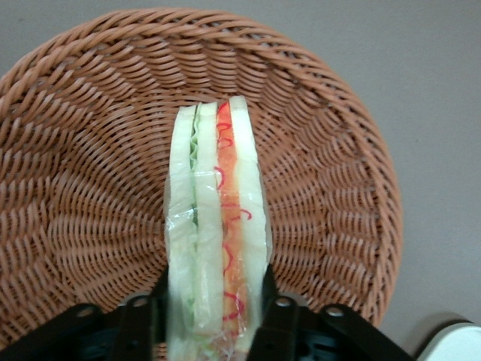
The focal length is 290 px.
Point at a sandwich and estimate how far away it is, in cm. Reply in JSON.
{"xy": [218, 202], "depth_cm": 14.6}
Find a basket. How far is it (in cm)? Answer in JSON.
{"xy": [91, 188], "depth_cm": 22.3}
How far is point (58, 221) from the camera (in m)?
0.227
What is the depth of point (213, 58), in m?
0.187
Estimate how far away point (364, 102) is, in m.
0.238
